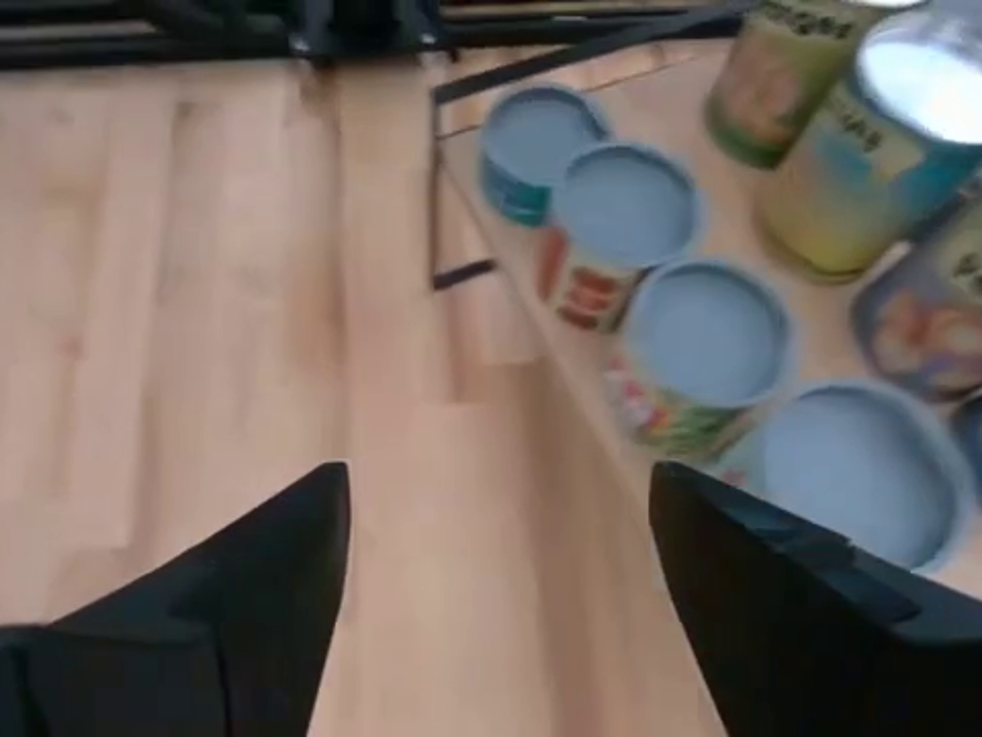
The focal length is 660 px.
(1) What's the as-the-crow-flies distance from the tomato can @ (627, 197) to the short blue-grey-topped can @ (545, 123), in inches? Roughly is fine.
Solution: Close to 3 inches.
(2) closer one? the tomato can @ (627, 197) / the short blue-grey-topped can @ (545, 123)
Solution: I'd say the tomato can.
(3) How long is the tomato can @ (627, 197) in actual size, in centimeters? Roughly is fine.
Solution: around 8 centimeters
